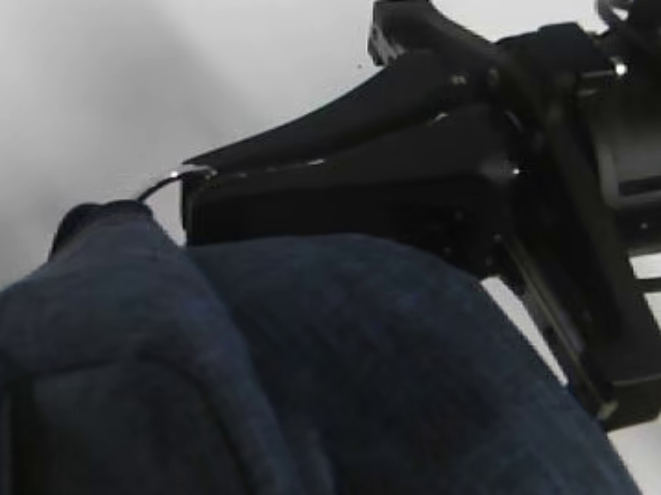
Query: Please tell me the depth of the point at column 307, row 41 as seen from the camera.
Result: 19.8 in.
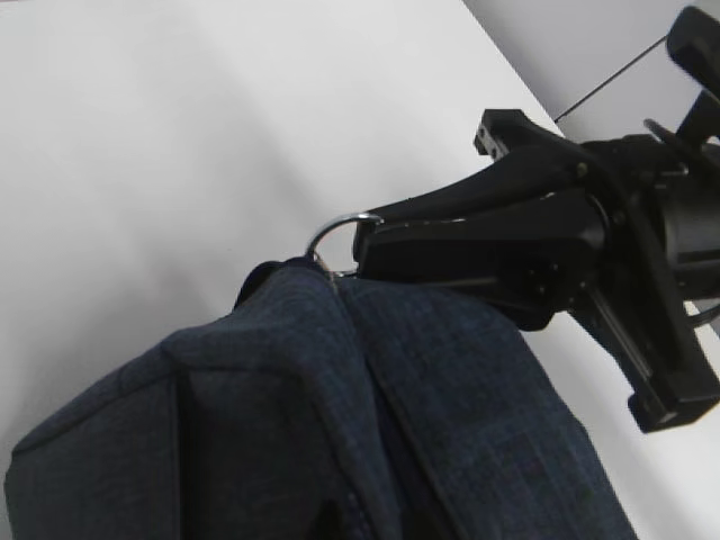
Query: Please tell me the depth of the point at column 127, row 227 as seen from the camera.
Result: 14.4 in.
